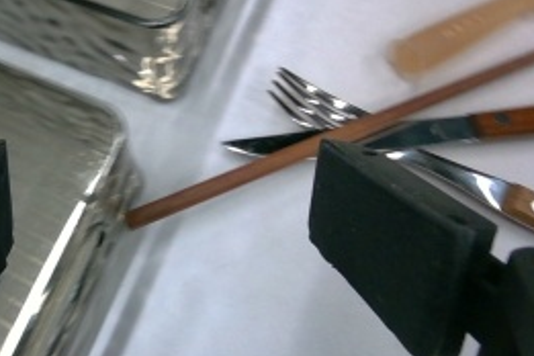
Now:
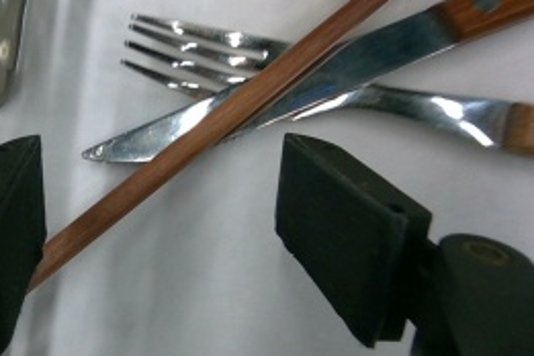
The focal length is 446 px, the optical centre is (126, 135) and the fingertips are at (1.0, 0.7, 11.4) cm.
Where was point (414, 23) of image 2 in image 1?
[453, 120]
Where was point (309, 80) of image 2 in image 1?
[377, 139]
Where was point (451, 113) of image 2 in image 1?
[470, 179]
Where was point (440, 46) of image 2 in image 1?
[469, 136]
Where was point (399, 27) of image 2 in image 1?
[444, 121]
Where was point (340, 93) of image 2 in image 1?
[397, 149]
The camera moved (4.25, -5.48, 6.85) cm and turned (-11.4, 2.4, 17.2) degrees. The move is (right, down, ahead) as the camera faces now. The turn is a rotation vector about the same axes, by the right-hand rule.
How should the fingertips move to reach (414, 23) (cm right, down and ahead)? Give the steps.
Match in image 1: (453, 120)
Lens distortion: small
Corrected for the turn = (453, 120) rotated by (11.4, -2.4, -17.2) degrees = (408, -64)
Disparity in y = -64 − 23 = -87 px
Pixels from centre = -64 − 135 = -199 px
Depth = (focal length × move down − pixels from centre × move ahead) / disparity = (446 × (-5.48) − (-199) × 6.85) / (-87) = (-2444.08 − (-1363.15)) / (-87) = -1080.93 / (-87) = 12.4 cm
Right of the camera = (x − centre x) × depth / focal length = (414 − 126) × 12.4 / 446 = 8.0 cm
Down from the camera = (y − centre y) × depth / focal length = (23 − 135) × 12.4 / 446 = -3.1 cm
From the fingertips = (right, down, depth) − fingertips = (8.0, -3.1, 12.4) − (1.0, 0.7, 11.4) = (7.0, -3.8, 1.0) cm
Would closing now pinch that exact spot? no
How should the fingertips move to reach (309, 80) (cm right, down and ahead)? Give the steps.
Match in image 1: (377, 139)
Lens distortion: small
Corrected for the turn = (377, 139) rotated by (11.4, -2.4, -17.2) degrees = (338, -22)
Disparity in y = -22 − 80 = -102 px
Pixels from centre = -22 − 135 = -157 px
Depth = (focal length × move down − pixels from centre × move ahead) / disparity = (446 × (-5.48) − (-157) × 6.85) / (-102) = (-2444.08 − (-1075.45)) / (-102) = -1368.63 / (-102) = 13.4 cm
Right of the camera = (x − centre x) × depth / focal length = (309 − 126) × 13.4 / 446 = 5.5 cm
Down from the camera = (y − centre y) × depth / focal length = (80 − 135) × 13.4 / 446 = -1.7 cm
From the fingertips = (right, down, depth) − fingertips = (5.5, -1.7, 13.4) − (1.0, 0.7, 11.4) = (4.5, -2.4, 2.0) cm
Would closing now pinch that exact spot? no
